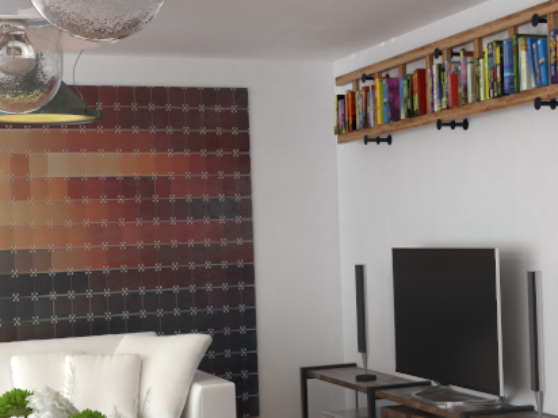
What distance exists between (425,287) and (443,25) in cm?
143

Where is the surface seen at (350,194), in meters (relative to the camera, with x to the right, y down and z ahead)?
(0.47, -0.10, 7.84)

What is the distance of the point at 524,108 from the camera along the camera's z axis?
18.6 feet

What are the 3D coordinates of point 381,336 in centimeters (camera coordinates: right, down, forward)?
(63, 79, 741)

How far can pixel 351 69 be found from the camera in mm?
7762

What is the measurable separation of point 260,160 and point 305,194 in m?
0.38

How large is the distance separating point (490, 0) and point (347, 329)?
278 centimetres

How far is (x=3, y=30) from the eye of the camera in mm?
2111

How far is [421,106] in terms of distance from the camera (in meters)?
6.37

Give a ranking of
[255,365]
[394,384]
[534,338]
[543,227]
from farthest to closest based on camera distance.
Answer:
1. [255,365]
2. [394,384]
3. [543,227]
4. [534,338]

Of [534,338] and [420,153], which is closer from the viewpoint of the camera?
[534,338]

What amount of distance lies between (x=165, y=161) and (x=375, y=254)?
1448mm

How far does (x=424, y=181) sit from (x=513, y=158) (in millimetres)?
1034

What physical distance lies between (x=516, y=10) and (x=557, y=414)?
1934 mm

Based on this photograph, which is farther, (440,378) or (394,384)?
(394,384)

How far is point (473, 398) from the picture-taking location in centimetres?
611

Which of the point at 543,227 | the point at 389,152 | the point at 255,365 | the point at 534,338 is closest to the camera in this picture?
the point at 534,338

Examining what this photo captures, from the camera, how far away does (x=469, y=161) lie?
6221mm

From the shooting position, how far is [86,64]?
24.8 feet

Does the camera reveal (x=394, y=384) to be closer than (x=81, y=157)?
Yes

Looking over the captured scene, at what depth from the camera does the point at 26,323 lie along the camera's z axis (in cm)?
739

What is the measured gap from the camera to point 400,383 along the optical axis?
6687 mm

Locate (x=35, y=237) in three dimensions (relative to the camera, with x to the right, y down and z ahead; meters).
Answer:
(-1.45, 0.17, 7.43)
